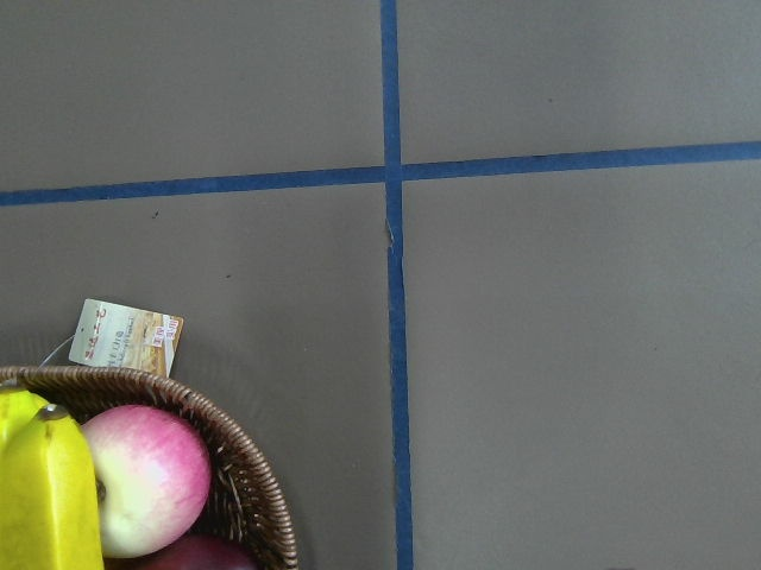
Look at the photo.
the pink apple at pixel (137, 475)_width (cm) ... 5.6
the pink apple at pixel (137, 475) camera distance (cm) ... 28.2
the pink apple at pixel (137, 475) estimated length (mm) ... 78
